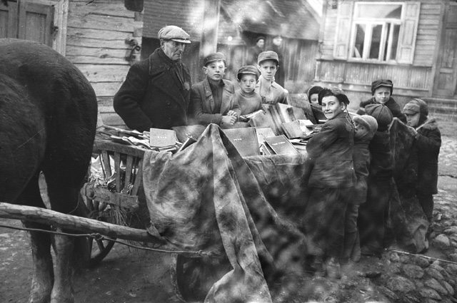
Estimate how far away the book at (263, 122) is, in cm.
527.3
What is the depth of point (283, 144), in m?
4.578
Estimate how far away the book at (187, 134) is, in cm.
462.5
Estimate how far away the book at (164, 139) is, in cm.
412.1
